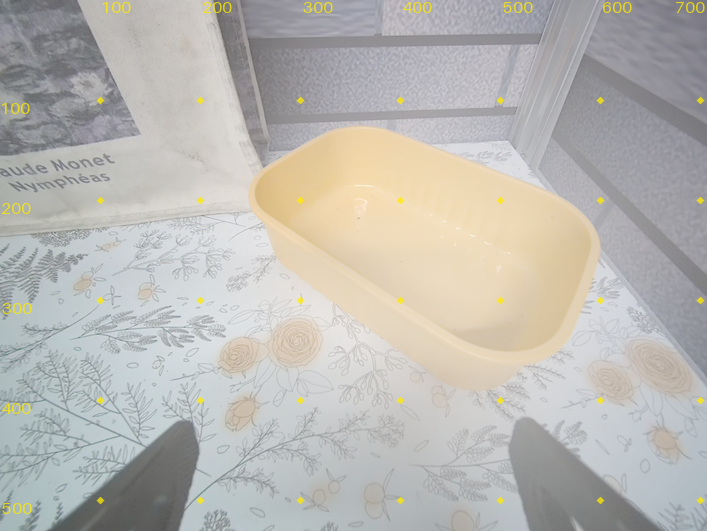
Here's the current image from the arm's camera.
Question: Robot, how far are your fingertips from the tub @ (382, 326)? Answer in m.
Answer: 0.129 m

